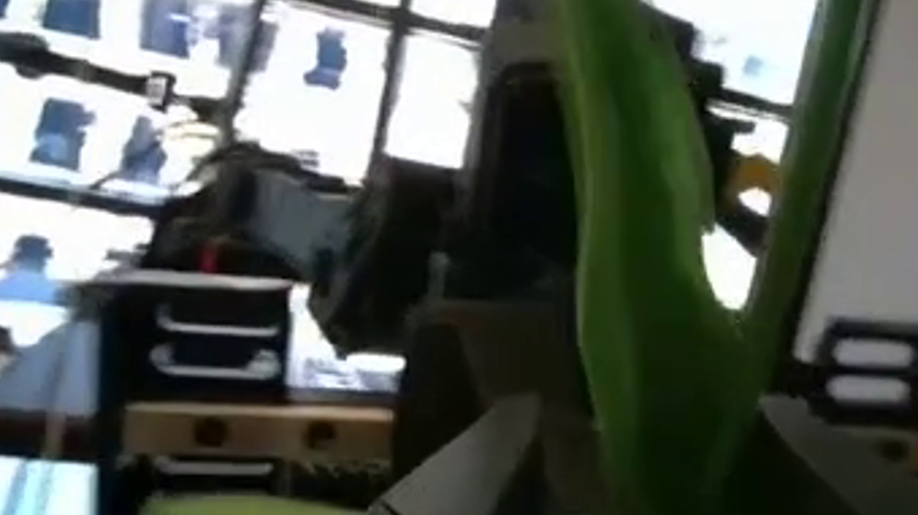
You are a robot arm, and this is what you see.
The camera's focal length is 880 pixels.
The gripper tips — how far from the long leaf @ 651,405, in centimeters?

about 0.4 centimeters

